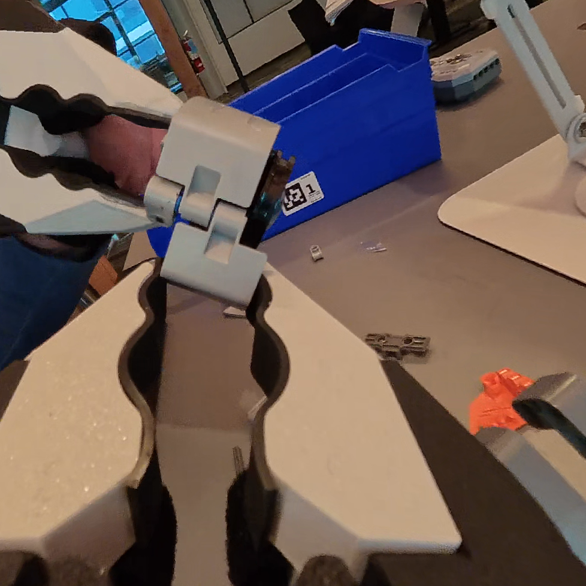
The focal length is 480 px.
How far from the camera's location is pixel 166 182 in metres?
0.11

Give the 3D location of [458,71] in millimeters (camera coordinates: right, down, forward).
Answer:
(164, -229, 550)

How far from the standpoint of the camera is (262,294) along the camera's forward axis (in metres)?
0.12

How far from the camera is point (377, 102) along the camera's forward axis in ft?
1.43

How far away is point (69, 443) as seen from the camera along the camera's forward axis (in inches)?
2.74

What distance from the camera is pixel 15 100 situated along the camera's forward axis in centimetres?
17.2

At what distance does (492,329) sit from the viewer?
11.40 inches

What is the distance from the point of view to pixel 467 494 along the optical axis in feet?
0.24

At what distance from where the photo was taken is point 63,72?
15.9 cm

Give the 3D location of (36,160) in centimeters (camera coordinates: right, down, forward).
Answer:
(-10.3, -5.4, 18.1)

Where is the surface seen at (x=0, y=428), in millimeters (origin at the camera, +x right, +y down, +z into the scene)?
(-47, 22, 70)

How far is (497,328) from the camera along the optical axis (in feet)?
0.95

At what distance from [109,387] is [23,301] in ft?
1.00
